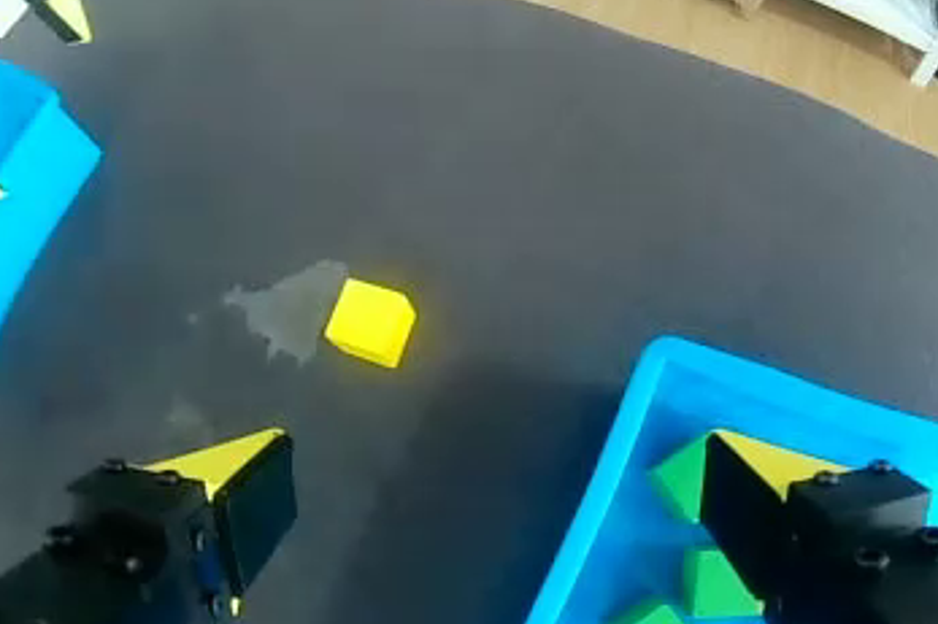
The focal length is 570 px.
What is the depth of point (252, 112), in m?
0.350
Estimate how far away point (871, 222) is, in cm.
29.0
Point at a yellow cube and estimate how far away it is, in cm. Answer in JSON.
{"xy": [371, 320], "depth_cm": 25.2}
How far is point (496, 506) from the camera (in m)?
0.240
